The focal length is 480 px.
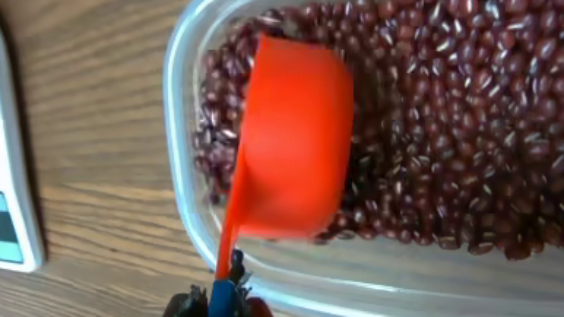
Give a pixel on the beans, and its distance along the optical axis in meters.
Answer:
[500, 105], 0.163 meters

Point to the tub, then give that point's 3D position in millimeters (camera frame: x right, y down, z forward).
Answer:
(427, 311), at (64, 68, 219)

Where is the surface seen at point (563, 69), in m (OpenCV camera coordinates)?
(0.085, -0.027, 0.153)

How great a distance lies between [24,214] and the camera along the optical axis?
1.007 ft

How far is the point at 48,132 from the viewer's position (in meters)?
0.31

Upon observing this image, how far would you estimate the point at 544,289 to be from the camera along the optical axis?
0.20 metres

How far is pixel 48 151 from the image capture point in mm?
309

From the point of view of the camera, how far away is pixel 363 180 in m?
0.18

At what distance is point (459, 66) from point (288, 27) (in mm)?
61

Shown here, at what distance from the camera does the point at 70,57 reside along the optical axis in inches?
11.24

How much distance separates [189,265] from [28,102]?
0.16 metres

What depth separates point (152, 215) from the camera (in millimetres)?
279

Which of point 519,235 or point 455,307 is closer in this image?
point 519,235

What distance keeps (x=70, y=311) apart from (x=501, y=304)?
274mm

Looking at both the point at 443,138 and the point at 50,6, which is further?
the point at 50,6

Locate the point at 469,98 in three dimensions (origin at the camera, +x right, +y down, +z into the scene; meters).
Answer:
(0.062, -0.020, 0.166)

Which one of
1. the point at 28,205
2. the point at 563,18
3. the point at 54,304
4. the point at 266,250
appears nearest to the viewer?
the point at 563,18

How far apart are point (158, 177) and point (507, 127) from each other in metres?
0.18

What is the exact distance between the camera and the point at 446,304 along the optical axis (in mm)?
216

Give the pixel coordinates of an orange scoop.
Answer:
[295, 149]
